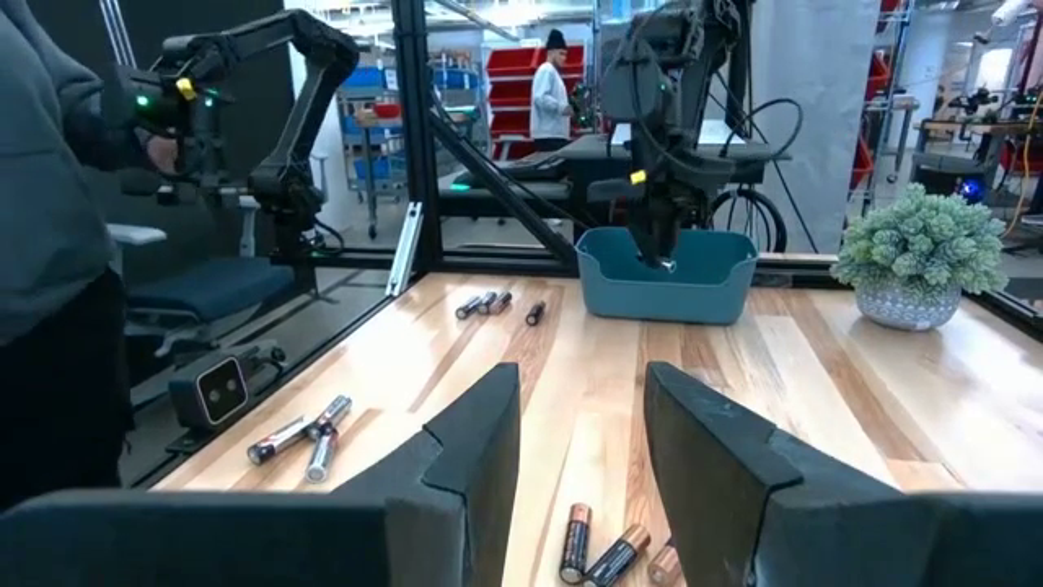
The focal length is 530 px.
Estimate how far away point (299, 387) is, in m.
0.49
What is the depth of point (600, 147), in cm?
114.1
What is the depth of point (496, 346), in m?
0.56
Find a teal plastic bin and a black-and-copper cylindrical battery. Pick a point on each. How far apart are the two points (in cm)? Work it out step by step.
Teal plastic bin: at (696, 294), depth ≈ 58.3 cm
Black-and-copper cylindrical battery: at (577, 532), depth ≈ 30.2 cm
Offset across the image ≈ 21.0 cm
Depth offset = 58.3 − 30.2 = 28.1 cm
Total distance = √(offset across the image² + depth offset²) = √(21.0² + 28.1²) = 35.1 cm
